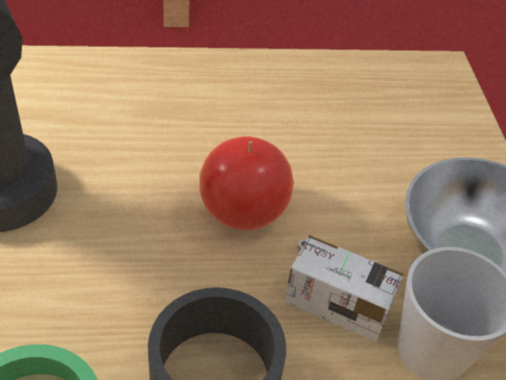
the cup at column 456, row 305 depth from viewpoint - 0.528 metres.
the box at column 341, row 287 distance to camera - 0.509 metres.
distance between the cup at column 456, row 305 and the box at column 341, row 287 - 0.092 metres.
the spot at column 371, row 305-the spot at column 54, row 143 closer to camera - The spot at column 371, row 305.
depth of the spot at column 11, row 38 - 0.461 metres.
